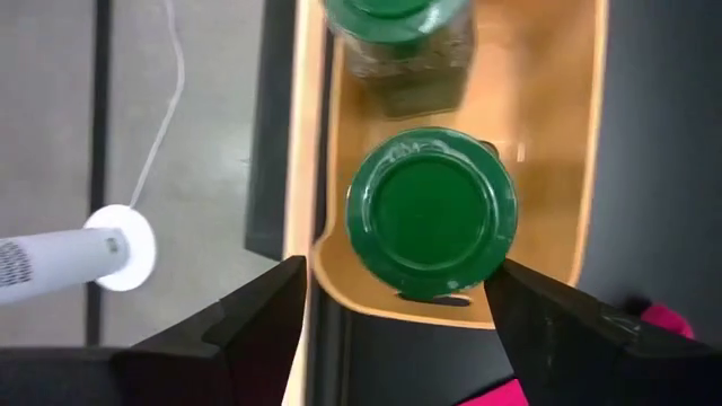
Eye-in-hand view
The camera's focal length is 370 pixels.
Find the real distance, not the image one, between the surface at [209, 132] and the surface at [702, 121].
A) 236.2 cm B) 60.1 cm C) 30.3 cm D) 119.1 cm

D

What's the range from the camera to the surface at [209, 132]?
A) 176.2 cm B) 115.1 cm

B

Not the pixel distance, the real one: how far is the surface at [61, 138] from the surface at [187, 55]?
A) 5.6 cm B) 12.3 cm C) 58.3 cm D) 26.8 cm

C

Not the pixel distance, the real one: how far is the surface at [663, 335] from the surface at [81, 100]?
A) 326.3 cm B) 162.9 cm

B

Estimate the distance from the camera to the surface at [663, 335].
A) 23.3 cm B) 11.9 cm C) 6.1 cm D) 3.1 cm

C

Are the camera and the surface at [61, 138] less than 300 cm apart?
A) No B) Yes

B

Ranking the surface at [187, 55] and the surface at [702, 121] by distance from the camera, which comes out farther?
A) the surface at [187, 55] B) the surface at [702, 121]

A

